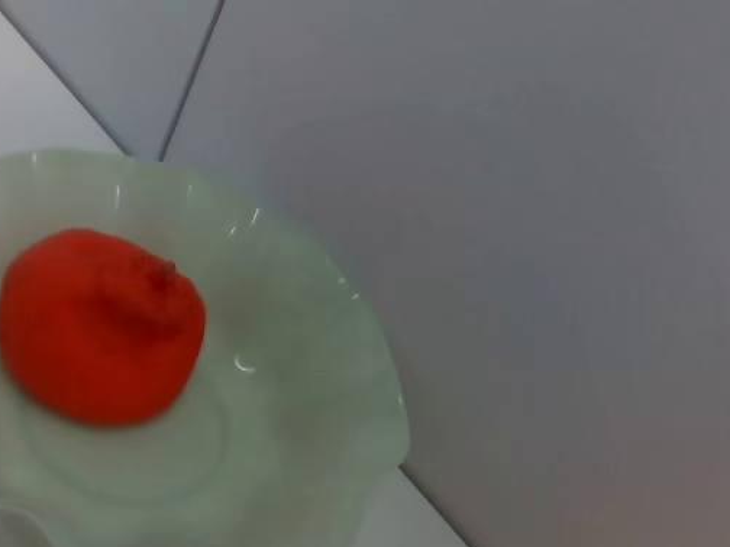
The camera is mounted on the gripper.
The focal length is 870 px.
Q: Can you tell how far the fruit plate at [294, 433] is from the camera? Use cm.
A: 39.8 cm
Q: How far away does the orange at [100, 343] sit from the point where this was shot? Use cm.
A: 34.3 cm
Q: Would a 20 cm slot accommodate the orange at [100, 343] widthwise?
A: Yes
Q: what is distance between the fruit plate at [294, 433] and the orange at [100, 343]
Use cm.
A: 10.2 cm
